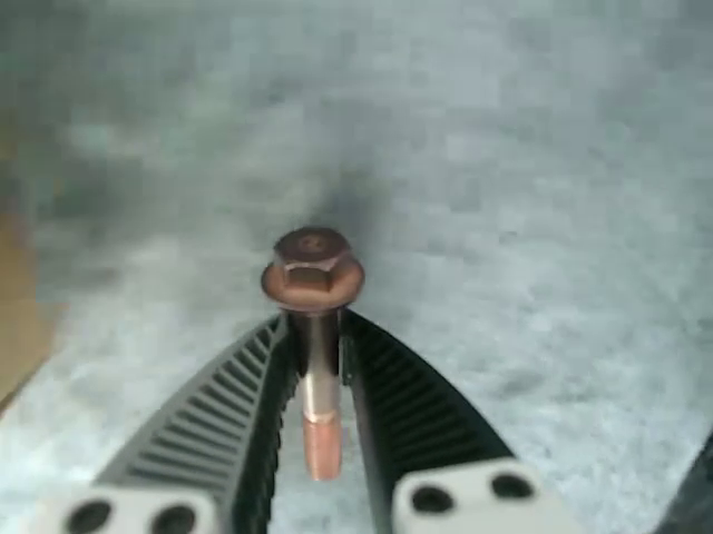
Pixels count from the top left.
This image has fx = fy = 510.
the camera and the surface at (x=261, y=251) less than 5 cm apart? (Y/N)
N
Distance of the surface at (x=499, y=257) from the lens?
12.8 cm
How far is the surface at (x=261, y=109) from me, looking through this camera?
10.8 cm
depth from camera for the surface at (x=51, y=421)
15.8 cm
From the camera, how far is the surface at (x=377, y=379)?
10.1 cm
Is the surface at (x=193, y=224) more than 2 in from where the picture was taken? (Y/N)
Y
